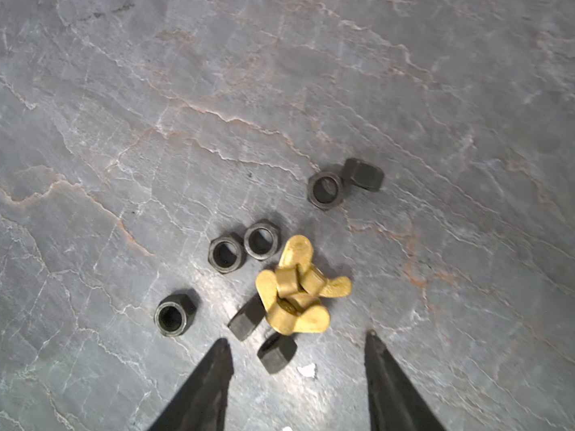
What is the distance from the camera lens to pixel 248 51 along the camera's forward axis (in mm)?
166

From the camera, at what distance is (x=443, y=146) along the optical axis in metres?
0.159

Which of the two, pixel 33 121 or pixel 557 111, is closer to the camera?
pixel 557 111

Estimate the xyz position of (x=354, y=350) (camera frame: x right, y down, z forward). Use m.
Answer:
(0.042, 0.077, 0.172)

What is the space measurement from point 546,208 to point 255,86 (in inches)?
7.24

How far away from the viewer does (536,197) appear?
156 millimetres

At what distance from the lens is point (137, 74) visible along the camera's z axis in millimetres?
173

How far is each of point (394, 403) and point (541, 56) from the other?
0.194 metres

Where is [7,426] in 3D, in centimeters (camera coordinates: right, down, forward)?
(-19.2, 13.5, 19.7)

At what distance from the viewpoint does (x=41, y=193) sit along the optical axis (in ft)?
0.606

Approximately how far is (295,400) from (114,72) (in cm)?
22.8

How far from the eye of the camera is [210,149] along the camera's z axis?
6.77 inches

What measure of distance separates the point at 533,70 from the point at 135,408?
0.313 meters

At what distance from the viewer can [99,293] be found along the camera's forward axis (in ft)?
0.607

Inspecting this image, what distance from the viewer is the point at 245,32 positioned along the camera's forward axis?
0.165m

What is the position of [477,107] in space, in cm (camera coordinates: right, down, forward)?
(11.1, -5.9, 15.6)

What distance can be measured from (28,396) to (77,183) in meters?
0.141

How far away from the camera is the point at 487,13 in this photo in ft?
0.499

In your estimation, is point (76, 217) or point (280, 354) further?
point (76, 217)

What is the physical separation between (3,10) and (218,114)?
0.164m
